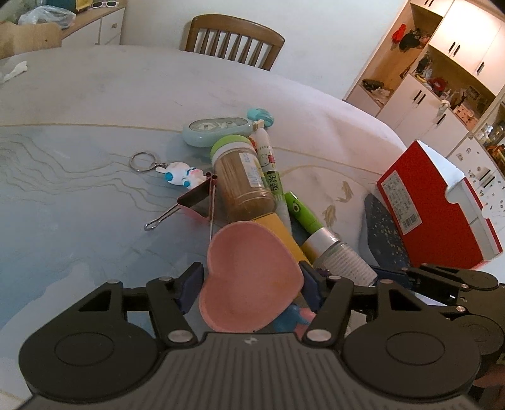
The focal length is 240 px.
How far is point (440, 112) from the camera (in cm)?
153.7
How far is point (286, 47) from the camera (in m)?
0.981
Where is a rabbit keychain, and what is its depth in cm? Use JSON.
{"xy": [180, 173], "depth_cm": 20.9}
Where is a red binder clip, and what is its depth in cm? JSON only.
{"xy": [197, 200], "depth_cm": 16.5}
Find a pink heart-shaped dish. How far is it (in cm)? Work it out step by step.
Pixel: (249, 278)
Edge pixels: (208, 271), (301, 289)
Span in the image = sqrt((301 - 208)**2 + (289 - 271)**2) = 95 px
True span ~ 5.7 cm
Depth = focal length * true span / span in the image = 240 * 5.7 / 95 = 14.4 cm
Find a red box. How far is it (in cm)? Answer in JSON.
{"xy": [439, 205], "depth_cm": 25.0}
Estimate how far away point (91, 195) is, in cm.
18.1
